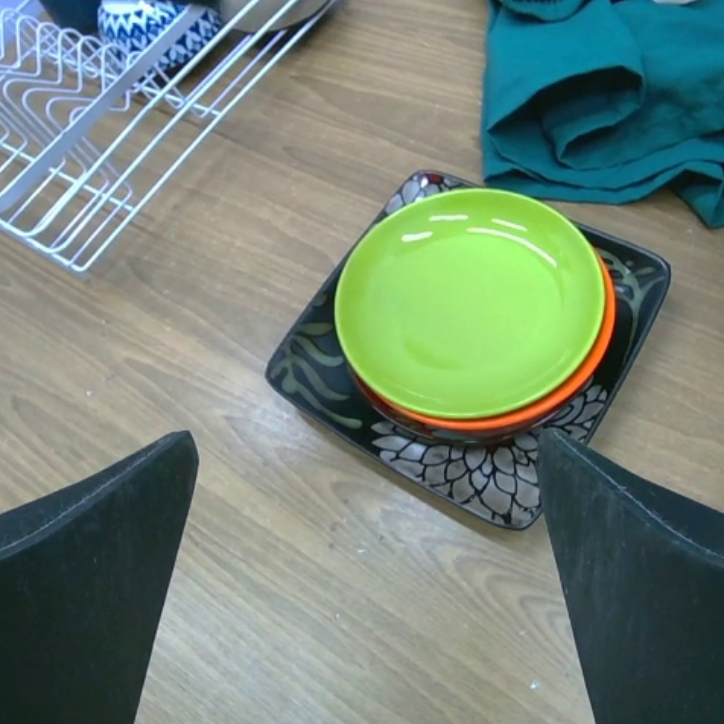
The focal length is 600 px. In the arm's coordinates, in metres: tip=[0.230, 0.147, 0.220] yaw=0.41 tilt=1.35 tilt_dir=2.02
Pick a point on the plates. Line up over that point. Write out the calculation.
Plates: at (473, 303)
Going straight down, the gripper lands at: (447, 570)
Error right in the image ≈ 0.027 m
Error up in the image ≈ 0.140 m
Image right, in the arm's axes = (cos(yaw), sin(yaw)) = (cos(0.41), sin(0.41)) = (0.917, 0.399)
Image up, in the arm's axes = (-sin(yaw), cos(yaw)) = (-0.399, 0.917)
Move = error right × image right + error up × image up = 0.027 × (0.917, 0.399) + 0.140 × (-0.399, 0.917) = (-0.031, 0.139) m
New position = tip + move = (0.230, 0.147) + (-0.031, 0.139) = (0.199, 0.286) m
Distance to move = √((-0.031)² + 0.139²) = 0.142 m
Lined up already (within 0.02 m)? 0.142 ≥ 0.02, so no
